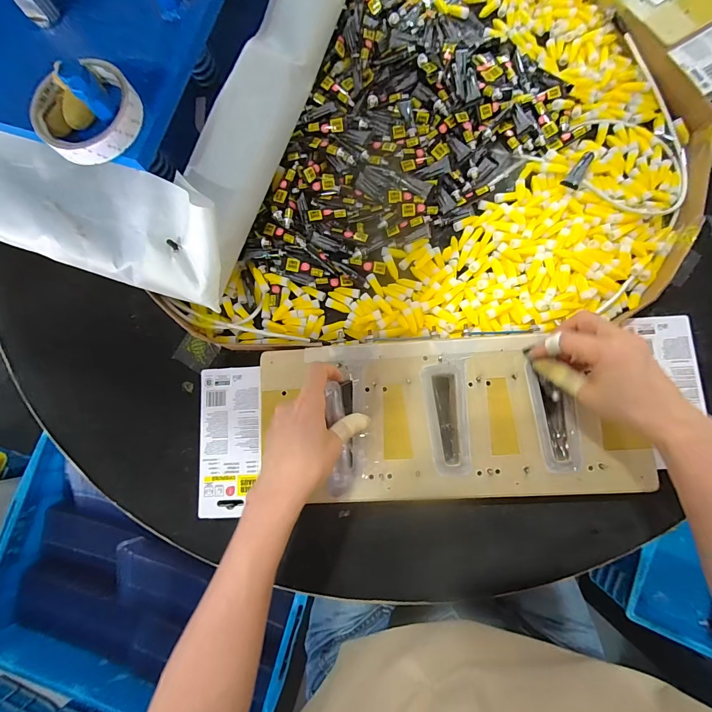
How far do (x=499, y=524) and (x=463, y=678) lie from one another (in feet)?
0.533

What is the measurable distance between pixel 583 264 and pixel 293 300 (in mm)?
338

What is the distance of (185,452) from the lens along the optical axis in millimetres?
420

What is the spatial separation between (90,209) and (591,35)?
2.116 feet

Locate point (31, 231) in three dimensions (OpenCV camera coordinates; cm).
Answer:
(-35.2, -13.5, 38.4)

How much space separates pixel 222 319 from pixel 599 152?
50.5 centimetres

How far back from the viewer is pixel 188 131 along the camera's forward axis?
40.4 centimetres

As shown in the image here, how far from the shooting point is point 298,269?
1.408ft

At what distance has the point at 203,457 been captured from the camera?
15.36 inches

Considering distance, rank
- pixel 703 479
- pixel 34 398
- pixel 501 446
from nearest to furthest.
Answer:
pixel 703 479 < pixel 501 446 < pixel 34 398

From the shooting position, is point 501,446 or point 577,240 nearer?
point 501,446

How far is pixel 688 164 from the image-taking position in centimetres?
42.5

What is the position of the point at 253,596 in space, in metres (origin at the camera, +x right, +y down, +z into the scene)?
(-0.076, 0.180, 0.265)

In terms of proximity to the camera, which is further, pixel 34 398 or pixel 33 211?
pixel 34 398

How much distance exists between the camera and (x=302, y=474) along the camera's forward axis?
0.933 ft

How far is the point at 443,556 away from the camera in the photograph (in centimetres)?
38.2

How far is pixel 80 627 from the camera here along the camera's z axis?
0.622 metres

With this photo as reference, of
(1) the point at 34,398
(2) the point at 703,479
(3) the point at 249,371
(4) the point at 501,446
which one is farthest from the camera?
(1) the point at 34,398

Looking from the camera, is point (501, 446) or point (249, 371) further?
point (249, 371)

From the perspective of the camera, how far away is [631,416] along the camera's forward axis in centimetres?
29.0

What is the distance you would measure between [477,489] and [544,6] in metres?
0.619

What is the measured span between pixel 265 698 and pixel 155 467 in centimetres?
38.6

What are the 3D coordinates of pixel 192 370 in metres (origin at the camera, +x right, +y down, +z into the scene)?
(-0.202, 0.018, 0.437)
